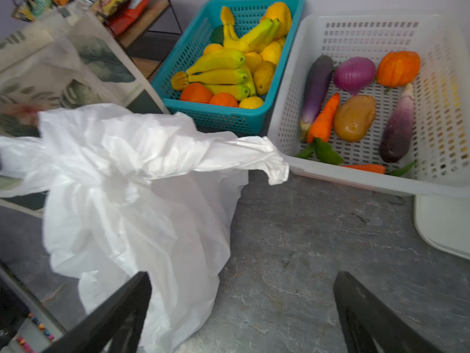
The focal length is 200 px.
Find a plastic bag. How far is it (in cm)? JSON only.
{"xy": [143, 180], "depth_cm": 14.2}
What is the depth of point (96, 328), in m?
0.06
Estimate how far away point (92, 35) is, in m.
0.26
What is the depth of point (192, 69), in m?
0.46
